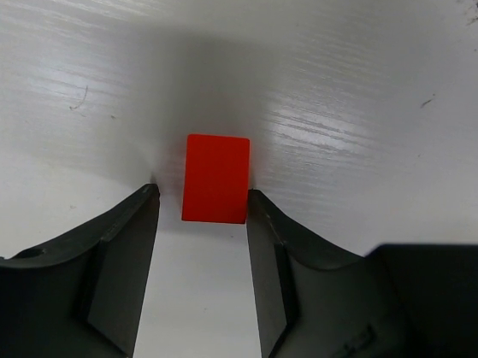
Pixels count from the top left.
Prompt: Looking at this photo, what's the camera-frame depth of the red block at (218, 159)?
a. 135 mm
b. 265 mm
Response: a. 135 mm

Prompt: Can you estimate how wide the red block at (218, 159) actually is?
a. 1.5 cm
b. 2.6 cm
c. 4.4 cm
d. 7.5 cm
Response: b. 2.6 cm

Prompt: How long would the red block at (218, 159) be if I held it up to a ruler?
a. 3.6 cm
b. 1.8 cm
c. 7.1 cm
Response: a. 3.6 cm

